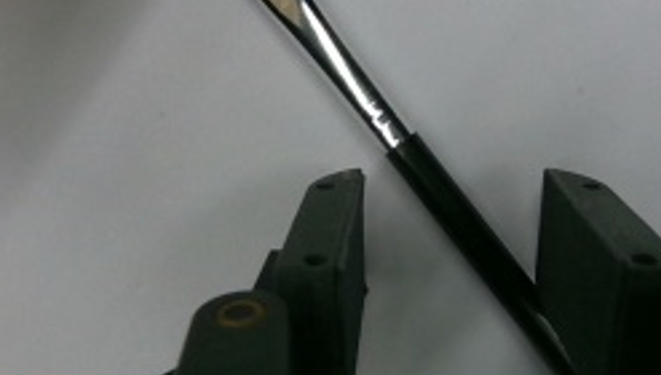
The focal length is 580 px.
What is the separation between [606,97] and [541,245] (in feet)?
0.104

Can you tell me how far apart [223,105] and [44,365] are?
2.47 inches

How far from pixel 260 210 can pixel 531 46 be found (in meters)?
0.061

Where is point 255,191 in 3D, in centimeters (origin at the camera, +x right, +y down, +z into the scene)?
(-1.4, 0.1, 11.7)

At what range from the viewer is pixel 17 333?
0.124 meters

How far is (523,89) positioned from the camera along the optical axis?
0.355 ft

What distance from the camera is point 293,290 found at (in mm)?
70

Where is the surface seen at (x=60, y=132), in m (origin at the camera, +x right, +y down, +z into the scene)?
(-0.053, -0.011, 0.122)

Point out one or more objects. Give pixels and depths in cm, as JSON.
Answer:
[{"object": "makeup brush", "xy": [416, 151], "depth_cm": 11.2}]

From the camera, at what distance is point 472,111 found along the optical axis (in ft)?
0.360

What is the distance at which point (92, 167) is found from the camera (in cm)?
12.1

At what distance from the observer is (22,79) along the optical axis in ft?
0.403

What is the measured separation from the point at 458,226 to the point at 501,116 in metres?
0.023

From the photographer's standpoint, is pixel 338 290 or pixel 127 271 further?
pixel 127 271

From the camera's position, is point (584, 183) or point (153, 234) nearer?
point (584, 183)

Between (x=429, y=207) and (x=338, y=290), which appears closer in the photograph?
(x=338, y=290)

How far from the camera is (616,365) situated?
2.70 inches

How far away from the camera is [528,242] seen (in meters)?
0.109
